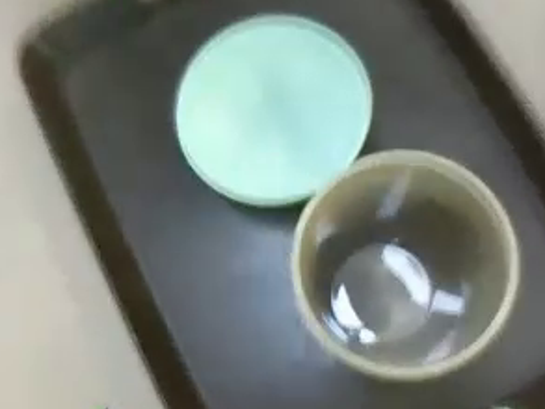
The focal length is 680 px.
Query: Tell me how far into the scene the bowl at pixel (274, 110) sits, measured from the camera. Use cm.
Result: Roughly 39.3cm.
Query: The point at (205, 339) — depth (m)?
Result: It's 0.415m away.
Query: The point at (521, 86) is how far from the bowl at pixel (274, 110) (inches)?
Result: Approximately 6.7in.
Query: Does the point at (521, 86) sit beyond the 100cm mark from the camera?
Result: No.
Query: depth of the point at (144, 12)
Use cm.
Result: About 47.3cm.
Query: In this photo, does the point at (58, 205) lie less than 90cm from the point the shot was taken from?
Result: Yes.
